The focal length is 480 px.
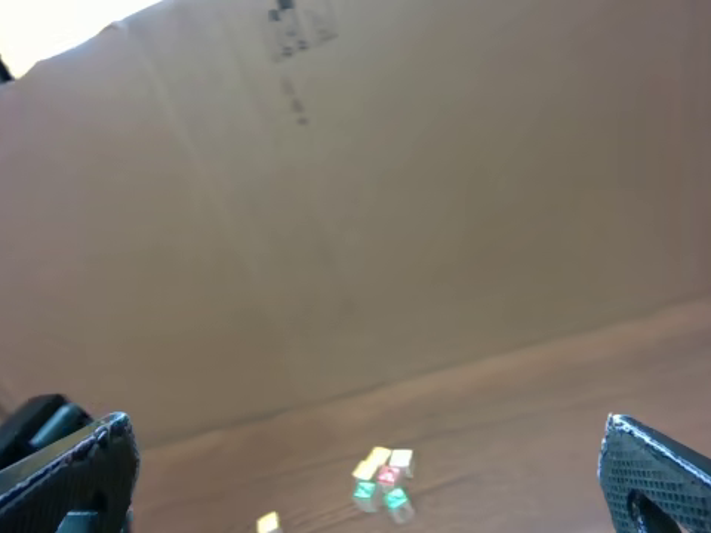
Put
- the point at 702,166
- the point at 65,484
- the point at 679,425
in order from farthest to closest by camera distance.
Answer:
the point at 702,166, the point at 679,425, the point at 65,484

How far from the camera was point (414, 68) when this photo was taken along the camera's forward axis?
28.02 inches

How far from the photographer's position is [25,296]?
95.8cm

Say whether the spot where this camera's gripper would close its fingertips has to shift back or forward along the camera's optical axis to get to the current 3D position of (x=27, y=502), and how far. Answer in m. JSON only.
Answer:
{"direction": "back", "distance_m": 0.028}

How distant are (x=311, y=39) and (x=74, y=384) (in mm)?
870

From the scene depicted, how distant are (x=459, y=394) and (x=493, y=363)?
0.09 m

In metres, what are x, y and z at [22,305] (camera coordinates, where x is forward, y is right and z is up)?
(0.968, -0.664, -0.078)

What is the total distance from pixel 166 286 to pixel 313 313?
281mm

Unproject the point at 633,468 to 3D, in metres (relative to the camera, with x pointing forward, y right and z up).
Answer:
(0.083, 0.049, -0.036)

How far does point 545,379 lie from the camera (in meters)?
0.80

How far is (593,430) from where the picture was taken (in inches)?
26.87

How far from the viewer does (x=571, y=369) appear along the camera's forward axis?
31.50 inches

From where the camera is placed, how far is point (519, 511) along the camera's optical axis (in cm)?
62.4

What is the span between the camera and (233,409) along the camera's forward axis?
1028 millimetres

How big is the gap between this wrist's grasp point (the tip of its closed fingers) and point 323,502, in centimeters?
75.1

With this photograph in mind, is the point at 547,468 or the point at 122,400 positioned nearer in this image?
the point at 547,468

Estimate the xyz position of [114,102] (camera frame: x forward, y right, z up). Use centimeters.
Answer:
(77.1, -38.4, 26.2)

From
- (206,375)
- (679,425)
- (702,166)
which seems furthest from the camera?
(206,375)

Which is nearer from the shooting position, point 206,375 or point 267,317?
point 267,317

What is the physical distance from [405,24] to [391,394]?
0.64 m

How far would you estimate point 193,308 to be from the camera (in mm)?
929

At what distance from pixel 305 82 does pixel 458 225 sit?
1.109 ft

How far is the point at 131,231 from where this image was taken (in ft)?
2.85

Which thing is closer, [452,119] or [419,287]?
[452,119]

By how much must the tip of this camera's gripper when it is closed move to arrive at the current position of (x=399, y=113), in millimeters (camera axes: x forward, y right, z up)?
(647, 66, 272)

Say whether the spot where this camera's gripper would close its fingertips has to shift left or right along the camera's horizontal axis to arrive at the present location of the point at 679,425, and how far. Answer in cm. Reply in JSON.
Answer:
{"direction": "right", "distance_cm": 43.7}

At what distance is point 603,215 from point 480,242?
0.671 ft
